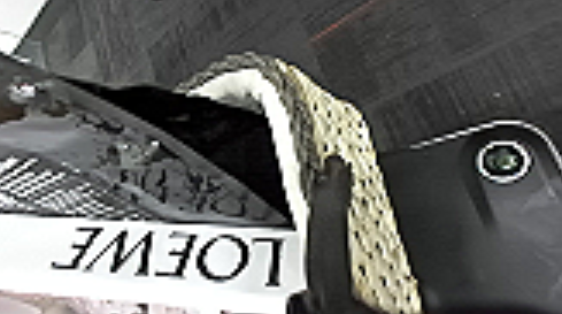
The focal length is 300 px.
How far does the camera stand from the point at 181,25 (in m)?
1.139

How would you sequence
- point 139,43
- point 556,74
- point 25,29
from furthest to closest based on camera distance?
point 25,29 → point 139,43 → point 556,74

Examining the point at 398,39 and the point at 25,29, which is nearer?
the point at 398,39

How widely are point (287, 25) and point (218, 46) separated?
27.2cm

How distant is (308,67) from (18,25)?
1.821 metres

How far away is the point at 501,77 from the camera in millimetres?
638

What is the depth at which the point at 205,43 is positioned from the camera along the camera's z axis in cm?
107.2

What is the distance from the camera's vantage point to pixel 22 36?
1.717 meters

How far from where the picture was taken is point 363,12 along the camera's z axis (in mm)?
788

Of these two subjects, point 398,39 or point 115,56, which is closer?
point 398,39

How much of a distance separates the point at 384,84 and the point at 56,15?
1872 millimetres

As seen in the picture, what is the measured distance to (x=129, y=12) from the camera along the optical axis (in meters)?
1.312

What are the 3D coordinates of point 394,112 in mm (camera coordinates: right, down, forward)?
(276, -109, 742)

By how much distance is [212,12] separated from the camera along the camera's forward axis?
1060mm

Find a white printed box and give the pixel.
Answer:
[163, 257]

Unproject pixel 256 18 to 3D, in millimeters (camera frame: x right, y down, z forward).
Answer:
(-77, -439, 960)

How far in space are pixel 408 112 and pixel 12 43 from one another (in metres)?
2.244

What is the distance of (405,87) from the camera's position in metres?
0.731
